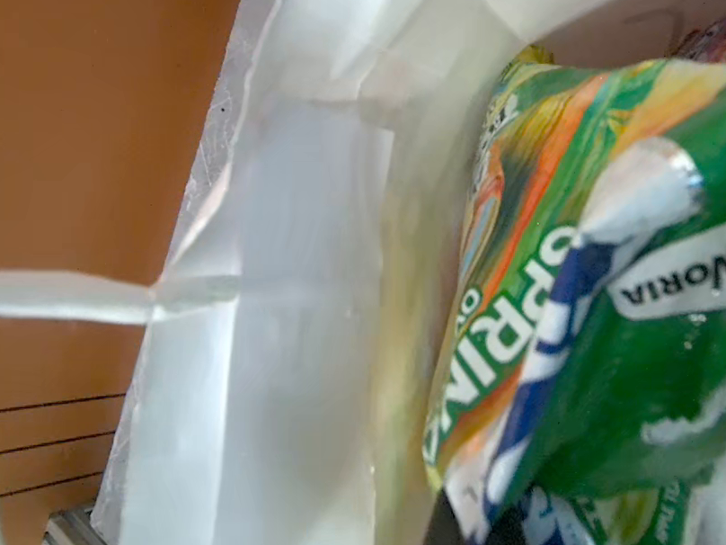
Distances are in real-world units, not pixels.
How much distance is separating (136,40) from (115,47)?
0.059 ft

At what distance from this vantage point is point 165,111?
1.919 feet

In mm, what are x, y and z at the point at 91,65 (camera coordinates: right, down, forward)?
(-219, -164, 529)

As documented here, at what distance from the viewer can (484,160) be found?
0.121 metres

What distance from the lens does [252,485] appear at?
4.78 inches

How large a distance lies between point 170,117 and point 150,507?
1.716 ft

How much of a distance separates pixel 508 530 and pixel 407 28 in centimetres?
7.8

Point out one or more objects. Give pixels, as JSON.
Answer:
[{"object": "crinkly green plastic packet", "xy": [705, 243]}]

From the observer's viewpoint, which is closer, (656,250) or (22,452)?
(656,250)

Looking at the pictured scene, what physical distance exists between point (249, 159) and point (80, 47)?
488 millimetres

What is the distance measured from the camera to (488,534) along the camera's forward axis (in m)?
0.082

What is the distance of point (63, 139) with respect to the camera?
0.536 meters

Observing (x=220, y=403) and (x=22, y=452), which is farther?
(x=22, y=452)

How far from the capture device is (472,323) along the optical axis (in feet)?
0.330

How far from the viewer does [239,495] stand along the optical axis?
0.120m

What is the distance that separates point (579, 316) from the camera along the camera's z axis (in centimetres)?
7.3

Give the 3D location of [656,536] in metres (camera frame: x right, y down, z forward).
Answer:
(0.043, 0.035, 0.088)

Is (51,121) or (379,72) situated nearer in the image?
(379,72)
